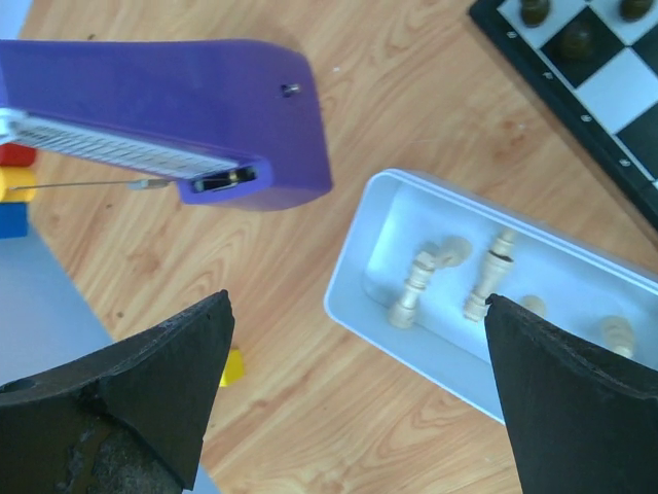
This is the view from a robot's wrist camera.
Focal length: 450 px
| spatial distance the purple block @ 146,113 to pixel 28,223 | 40.3 cm. |
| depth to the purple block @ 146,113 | 21.5 cm. |
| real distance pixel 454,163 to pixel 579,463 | 22.8 cm. |
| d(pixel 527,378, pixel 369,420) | 25.7 cm. |
